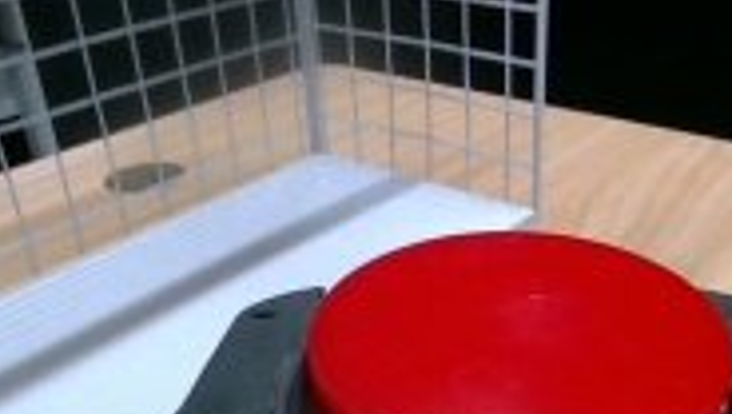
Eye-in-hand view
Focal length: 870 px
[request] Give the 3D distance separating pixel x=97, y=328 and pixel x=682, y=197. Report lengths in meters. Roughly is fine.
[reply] Straight line: 0.32 meters.
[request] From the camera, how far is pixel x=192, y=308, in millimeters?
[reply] I'd say 372 millimeters.
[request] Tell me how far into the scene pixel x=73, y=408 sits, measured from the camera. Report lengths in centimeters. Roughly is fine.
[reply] The depth is 31 centimeters.
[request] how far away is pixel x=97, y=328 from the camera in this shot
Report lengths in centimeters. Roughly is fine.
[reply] Pixel x=97, y=328 sits about 36 centimeters away.
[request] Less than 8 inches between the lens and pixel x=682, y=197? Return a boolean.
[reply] False
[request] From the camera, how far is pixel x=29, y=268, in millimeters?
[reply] It's about 457 millimeters away.
